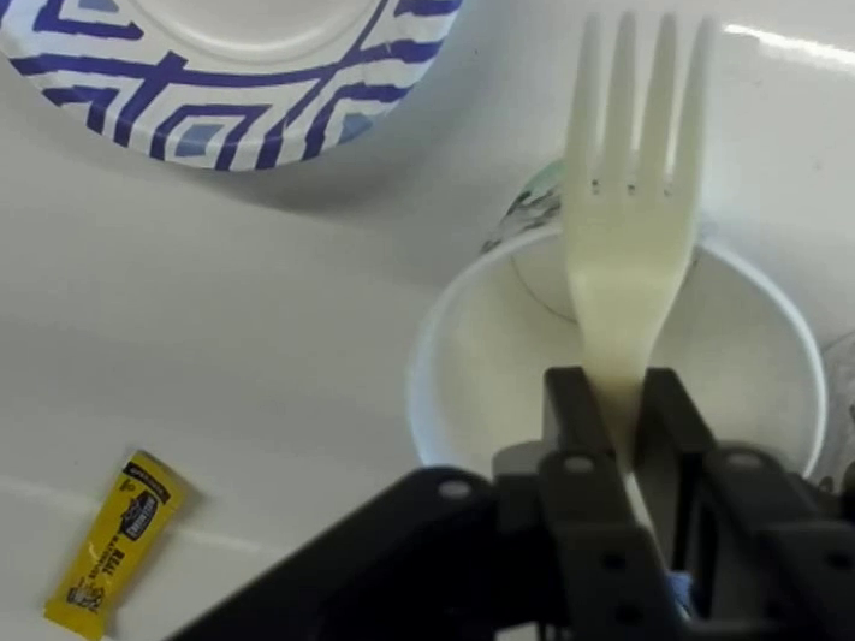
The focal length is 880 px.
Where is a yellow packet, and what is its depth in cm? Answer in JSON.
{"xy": [114, 548], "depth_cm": 36.7}
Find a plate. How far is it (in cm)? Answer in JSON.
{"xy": [212, 124], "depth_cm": 25.6}
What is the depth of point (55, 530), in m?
0.38
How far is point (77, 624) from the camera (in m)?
0.39
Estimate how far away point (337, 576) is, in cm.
10.1
